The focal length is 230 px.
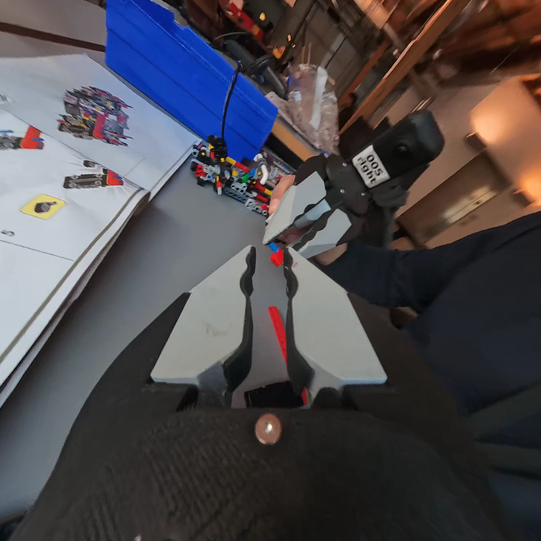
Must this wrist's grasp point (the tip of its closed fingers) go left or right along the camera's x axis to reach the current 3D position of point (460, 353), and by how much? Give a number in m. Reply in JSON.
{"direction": "right", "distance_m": 0.217}

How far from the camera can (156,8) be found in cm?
42.4

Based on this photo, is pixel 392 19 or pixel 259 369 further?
pixel 392 19

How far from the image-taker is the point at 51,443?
114mm

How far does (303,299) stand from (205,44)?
2.153 feet

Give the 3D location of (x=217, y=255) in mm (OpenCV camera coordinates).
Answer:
(-63, -17, 267)

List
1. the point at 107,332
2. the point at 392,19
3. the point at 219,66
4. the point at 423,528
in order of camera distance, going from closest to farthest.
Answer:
the point at 423,528
the point at 107,332
the point at 219,66
the point at 392,19

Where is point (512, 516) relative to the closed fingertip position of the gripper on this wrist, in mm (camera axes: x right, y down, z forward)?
(180, 198, 17)

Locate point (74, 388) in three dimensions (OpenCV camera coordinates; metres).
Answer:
(-0.113, 0.068, 0.131)

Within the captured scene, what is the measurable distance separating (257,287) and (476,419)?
25.6cm

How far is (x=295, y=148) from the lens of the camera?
2.149ft

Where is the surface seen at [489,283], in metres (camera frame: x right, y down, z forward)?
(0.264, 0.015, 0.273)

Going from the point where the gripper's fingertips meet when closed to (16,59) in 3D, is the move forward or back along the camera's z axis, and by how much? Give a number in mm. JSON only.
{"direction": "forward", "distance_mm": 103}

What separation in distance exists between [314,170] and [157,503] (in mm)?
240

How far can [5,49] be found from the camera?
260 mm

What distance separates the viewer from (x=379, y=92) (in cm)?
304.7

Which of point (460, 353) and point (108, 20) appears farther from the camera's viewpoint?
point (108, 20)

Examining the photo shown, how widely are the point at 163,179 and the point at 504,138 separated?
19.773 feet

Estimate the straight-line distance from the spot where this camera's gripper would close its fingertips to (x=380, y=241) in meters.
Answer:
1.18

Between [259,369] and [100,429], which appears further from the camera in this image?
[259,369]

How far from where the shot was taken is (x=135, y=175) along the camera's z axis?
0.26m

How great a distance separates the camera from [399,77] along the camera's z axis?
2.94 meters

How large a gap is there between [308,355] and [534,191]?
6.48 m

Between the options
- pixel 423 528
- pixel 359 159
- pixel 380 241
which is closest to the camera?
pixel 423 528

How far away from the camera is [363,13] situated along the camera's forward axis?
477.2 centimetres

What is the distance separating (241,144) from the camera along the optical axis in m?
0.43

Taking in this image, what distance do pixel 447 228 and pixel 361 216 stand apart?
6.03m
